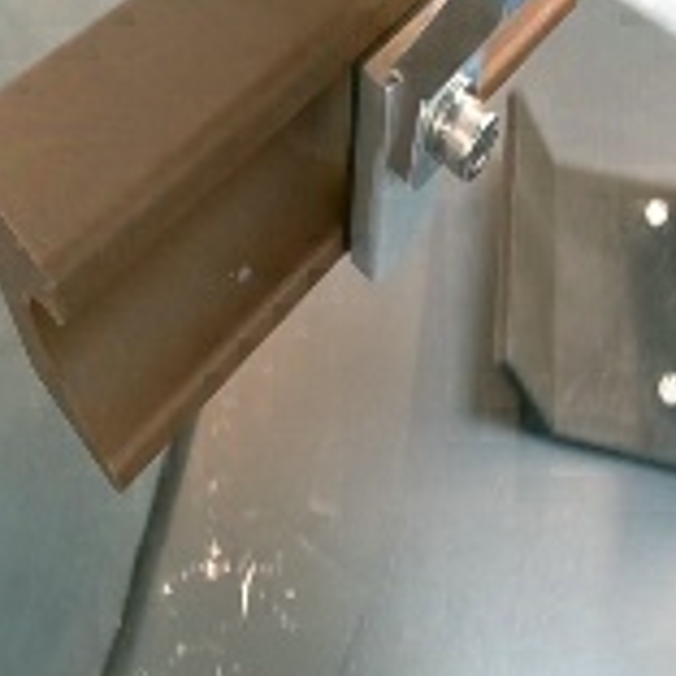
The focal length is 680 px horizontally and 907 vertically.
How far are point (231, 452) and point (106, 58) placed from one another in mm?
189

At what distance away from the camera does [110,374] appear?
10.6 cm

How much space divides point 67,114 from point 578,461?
0.783ft

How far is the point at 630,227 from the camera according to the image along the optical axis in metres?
0.328

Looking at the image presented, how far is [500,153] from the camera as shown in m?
0.358

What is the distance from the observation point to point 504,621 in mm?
250

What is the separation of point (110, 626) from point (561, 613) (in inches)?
6.30

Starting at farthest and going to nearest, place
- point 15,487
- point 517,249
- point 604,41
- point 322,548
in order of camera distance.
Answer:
1. point 604,41
2. point 517,249
3. point 322,548
4. point 15,487

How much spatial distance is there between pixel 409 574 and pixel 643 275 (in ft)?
0.506

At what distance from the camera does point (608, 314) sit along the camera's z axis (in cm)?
30.5

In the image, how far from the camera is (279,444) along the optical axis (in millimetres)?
277

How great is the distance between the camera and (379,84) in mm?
108

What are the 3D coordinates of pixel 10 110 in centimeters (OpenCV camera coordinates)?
(-4.6, -2.4, 9.1)

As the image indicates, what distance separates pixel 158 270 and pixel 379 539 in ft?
0.575

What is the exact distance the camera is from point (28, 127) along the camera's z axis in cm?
9.1

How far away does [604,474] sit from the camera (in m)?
0.278

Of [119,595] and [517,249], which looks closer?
[119,595]

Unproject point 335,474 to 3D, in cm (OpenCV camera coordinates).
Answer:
(-0.1, 4.1, 27.2)

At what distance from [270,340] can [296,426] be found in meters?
0.035

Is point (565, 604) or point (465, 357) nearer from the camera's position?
point (565, 604)

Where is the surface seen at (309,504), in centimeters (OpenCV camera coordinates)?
(-1.1, 4.9, 26.6)

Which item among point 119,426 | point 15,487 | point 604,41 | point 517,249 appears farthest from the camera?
point 604,41

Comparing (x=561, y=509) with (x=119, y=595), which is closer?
(x=119, y=595)
